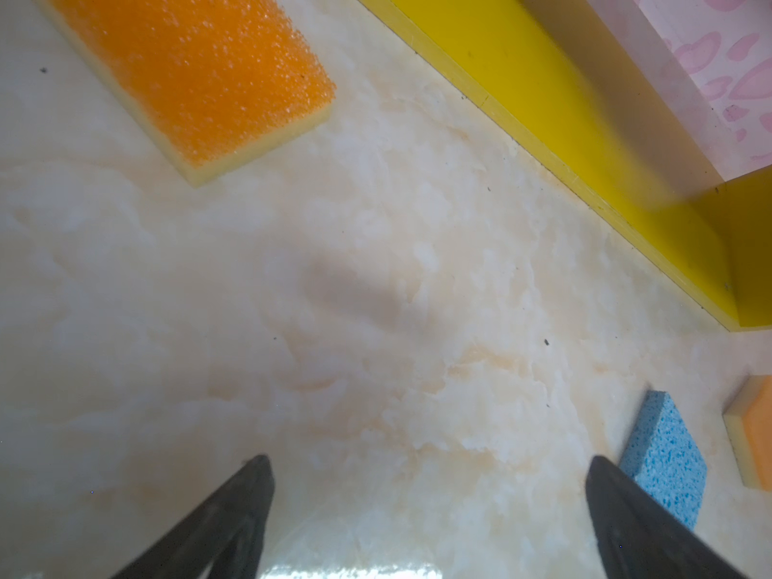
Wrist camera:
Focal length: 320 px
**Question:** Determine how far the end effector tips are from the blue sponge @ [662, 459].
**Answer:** It's 227 mm.

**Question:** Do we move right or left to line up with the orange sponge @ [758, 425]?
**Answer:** Pretty sure it's right.

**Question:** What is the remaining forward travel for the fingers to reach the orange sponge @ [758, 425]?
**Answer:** 167 mm forward.

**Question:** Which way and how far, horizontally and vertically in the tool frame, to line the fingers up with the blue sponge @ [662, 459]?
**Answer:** It's 171 mm right and 118 mm down in the gripper's frame.

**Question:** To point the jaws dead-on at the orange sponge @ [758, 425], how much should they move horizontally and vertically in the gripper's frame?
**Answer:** Shift 336 mm right and 171 mm down.

